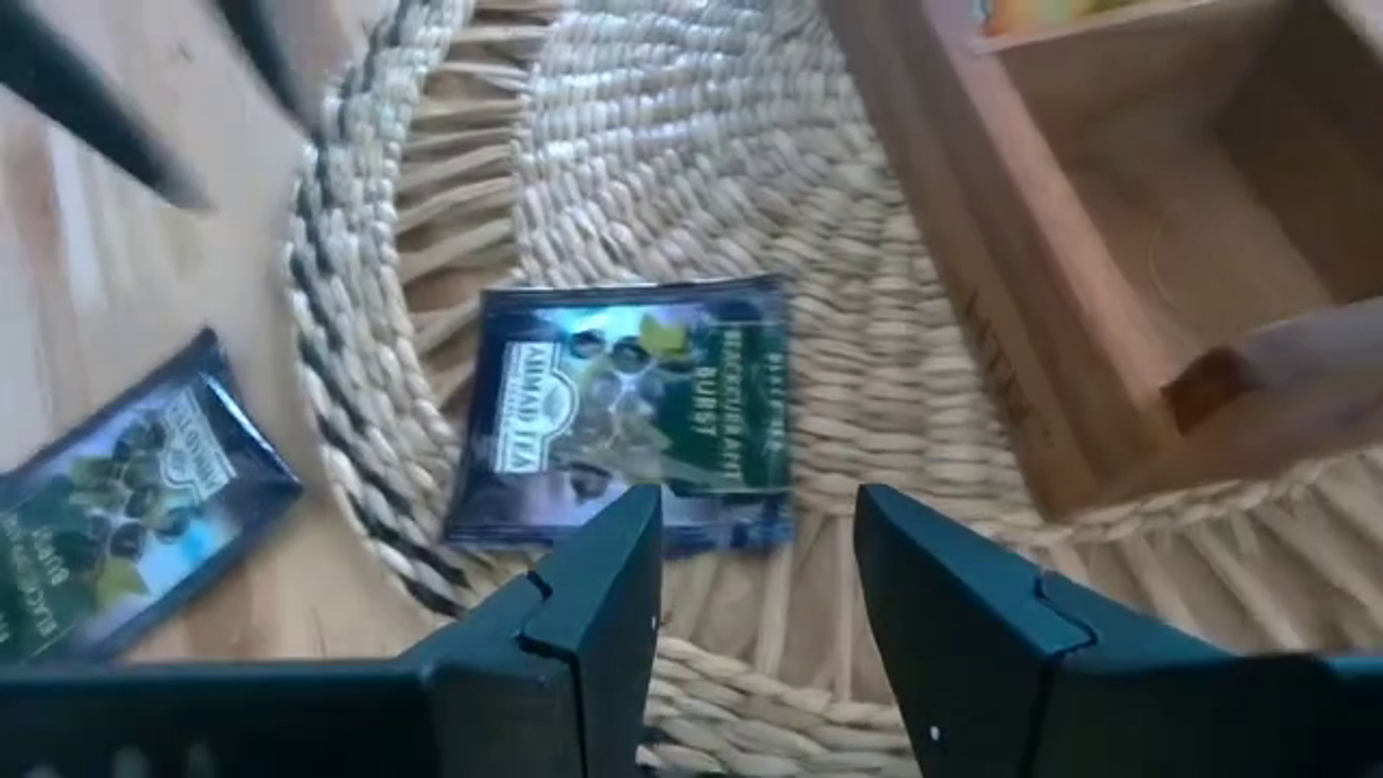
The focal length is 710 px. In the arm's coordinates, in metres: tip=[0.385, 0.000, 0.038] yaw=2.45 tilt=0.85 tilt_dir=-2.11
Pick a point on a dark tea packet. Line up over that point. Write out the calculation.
Dark tea packet: at (623, 411)
Spot straight below the gripper: (790, 570)
Gap right in the picture ≈ -0.034 m
Gap up in the picture ≈ 0.034 m
Picture right, in the arm's axes = (cos(yaw), sin(yaw)) = (cos(2.45), sin(2.45)) = (-0.770, 0.638)
Picture up, in the arm's axes = (-sin(yaw), cos(yaw)) = (-0.638, -0.770)
Move = gap right * picture right + gap up * picture up = -0.034 * (-0.770, 0.638) + 0.034 * (-0.638, -0.770) = (0.004, -0.048) m
New position = tip + move = (0.385, 0.000) + (0.004, -0.048) = (0.389, -0.048) m
Distance to move = sqrt(0.004^2 + (-0.048)^2) = 0.048 m
Lined up before moving (within 0.02 m)? 0.048 >= 0.02, so no
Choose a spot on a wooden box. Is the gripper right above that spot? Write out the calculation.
Wooden box: at (1081, 325)
Spot straight below the gripper: (790, 570)
Gap right in the picture ≈ 0.051 m
Gap up in the picture ≈ 0.028 m
Picture right, in the arm's axes = (cos(yaw), sin(yaw)) = (cos(2.45), sin(2.45)) = (-0.770, 0.638)
Picture up, in the arm's axes = (-sin(yaw), cos(yaw)) = (-0.638, -0.770)
Move = gap right * picture right + gap up * picture up = 0.051 * (-0.770, 0.638) + 0.028 * (-0.638, -0.770) = (-0.057, 0.011) m
New position = tip + move = (0.385, 0.000) + (-0.057, 0.011) = (0.328, 0.011) m
Distance to move = sqrt((-0.057)^2 + 0.011^2) = 0.058 m
Lined up (within 0.02 m)? 0.058 >= 0.02, so no
